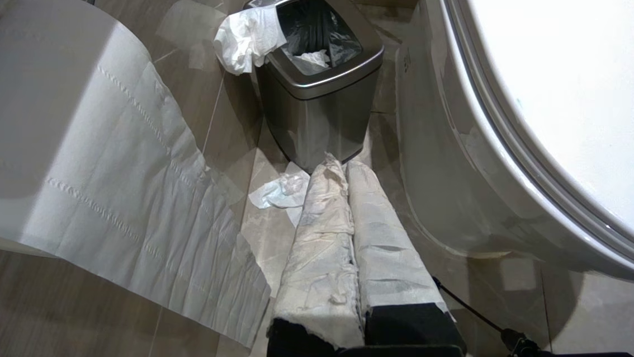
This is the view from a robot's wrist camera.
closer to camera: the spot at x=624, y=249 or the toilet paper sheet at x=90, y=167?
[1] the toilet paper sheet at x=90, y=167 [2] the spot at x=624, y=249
[1] the toilet paper sheet at x=90, y=167
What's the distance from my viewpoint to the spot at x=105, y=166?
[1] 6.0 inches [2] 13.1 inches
[1] 6.0 inches
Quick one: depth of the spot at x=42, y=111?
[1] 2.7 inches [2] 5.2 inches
[2] 5.2 inches
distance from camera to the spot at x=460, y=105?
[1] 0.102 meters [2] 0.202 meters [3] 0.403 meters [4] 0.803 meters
[3] 0.403 meters
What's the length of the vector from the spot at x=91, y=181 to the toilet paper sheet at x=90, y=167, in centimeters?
0.6 centimeters
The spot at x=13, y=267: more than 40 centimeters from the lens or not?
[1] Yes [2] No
[2] No
